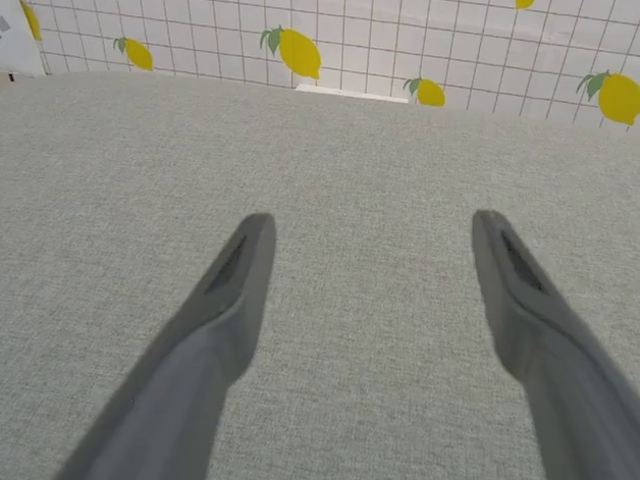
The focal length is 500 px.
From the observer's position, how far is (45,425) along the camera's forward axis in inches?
8.10

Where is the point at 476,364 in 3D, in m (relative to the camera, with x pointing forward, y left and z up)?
(0.224, -0.069, -0.055)

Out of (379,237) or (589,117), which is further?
(589,117)

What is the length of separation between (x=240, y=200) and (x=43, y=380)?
0.464 ft

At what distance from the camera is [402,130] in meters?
0.393

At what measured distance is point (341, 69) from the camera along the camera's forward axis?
0.955 metres

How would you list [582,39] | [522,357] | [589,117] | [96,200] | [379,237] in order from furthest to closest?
1. [589,117]
2. [582,39]
3. [96,200]
4. [379,237]
5. [522,357]

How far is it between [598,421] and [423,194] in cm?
25.1

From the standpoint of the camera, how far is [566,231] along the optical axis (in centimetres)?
29.4

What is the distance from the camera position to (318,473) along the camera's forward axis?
0.191 m

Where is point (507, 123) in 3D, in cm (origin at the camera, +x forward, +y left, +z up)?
(41.2, -15.9, 9.9)

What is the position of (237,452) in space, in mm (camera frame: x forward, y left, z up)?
(197, 31, -79)

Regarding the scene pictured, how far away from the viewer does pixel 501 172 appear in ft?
1.138

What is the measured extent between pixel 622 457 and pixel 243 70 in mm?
1023

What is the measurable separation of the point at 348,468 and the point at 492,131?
11.76 inches

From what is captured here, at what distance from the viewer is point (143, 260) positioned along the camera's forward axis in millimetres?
275

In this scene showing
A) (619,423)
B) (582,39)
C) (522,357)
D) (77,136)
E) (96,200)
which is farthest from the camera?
(582,39)

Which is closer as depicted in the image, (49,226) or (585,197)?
(49,226)

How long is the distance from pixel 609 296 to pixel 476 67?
73.6 centimetres

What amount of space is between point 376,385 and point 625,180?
251mm

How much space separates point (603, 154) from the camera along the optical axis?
36.9 cm

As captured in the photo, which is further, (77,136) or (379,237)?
(77,136)

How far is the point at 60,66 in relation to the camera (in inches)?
43.51
